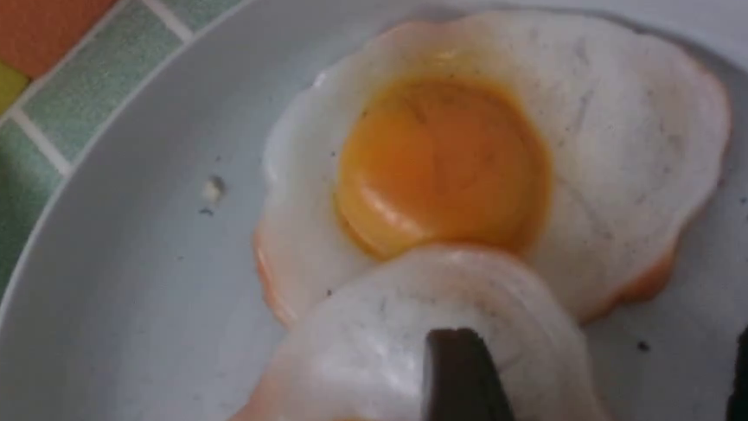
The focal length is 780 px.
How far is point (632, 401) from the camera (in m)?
0.142
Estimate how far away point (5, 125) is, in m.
0.188
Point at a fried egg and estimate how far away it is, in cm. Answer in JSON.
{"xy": [517, 130], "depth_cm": 15.0}
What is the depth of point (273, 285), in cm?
15.7
